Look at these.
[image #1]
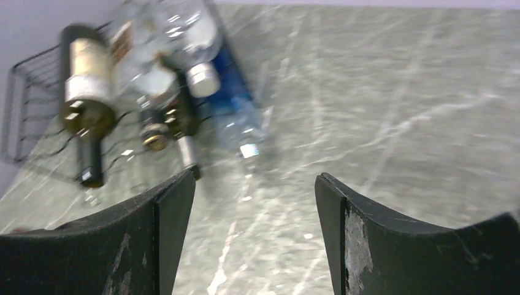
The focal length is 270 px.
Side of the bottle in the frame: left.
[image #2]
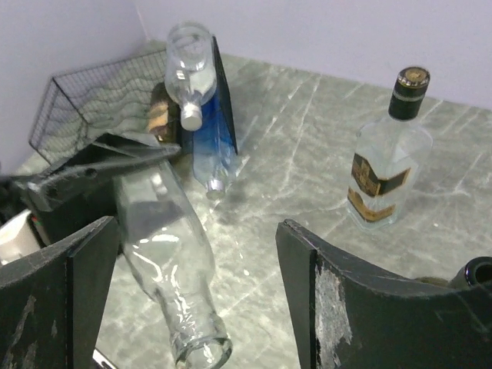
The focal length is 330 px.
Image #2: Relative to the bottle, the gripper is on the left.
